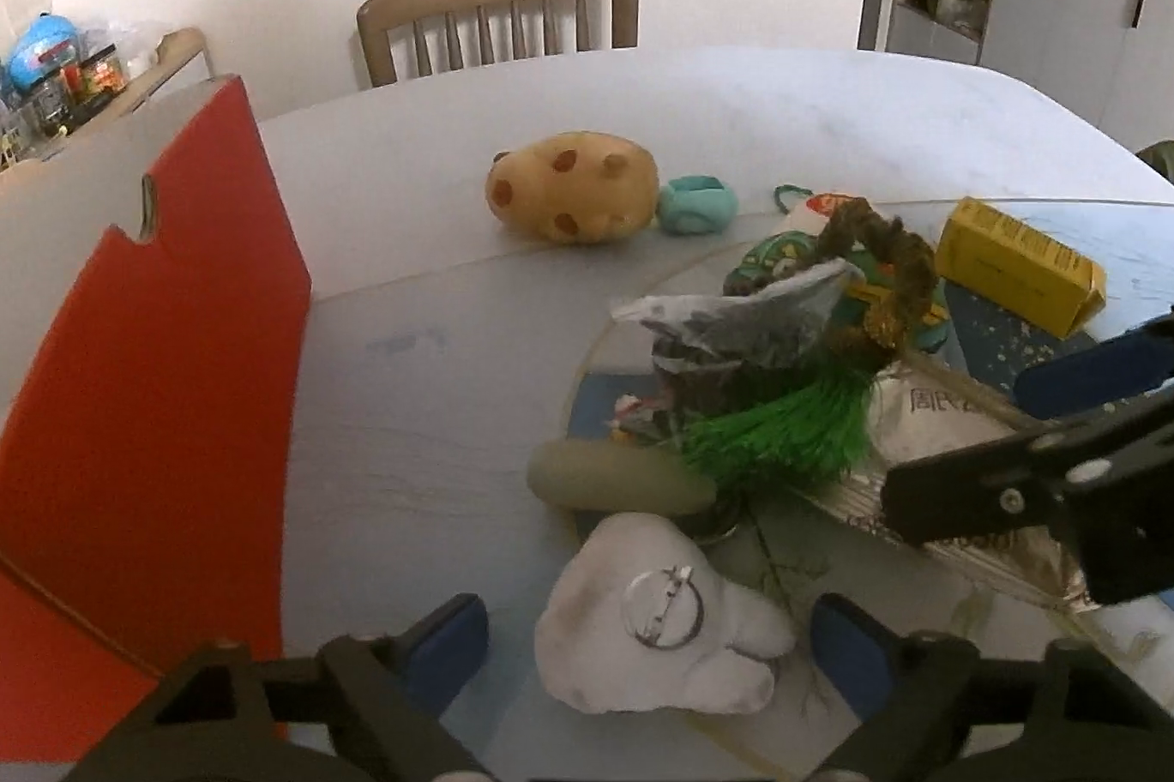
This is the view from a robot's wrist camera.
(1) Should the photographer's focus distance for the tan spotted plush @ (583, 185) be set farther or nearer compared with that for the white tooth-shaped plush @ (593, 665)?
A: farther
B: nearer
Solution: A
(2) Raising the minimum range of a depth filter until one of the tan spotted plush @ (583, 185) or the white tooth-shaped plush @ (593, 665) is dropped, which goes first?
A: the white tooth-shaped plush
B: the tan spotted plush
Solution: A
